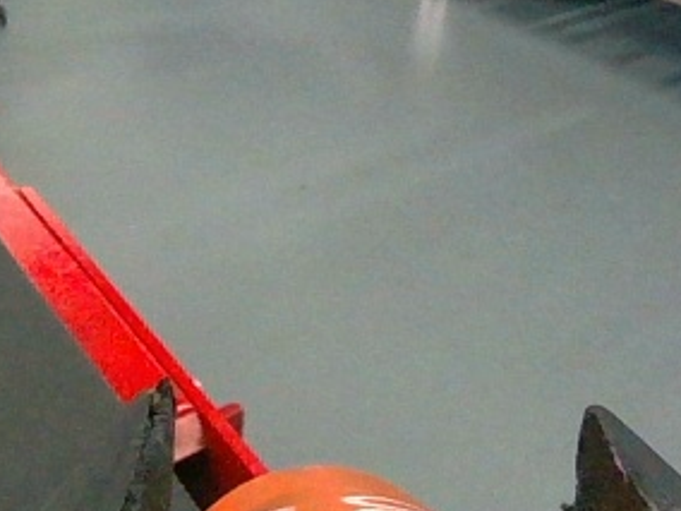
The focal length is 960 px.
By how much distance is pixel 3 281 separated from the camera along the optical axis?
53.9 cm

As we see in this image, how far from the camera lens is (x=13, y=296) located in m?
0.530

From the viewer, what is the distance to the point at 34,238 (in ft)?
1.901

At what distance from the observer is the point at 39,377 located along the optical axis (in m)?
0.481

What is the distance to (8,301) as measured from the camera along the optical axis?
527 millimetres

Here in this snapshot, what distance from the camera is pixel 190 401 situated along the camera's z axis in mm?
489

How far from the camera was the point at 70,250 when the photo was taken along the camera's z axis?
1.873 ft

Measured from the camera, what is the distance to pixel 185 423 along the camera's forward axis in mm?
482
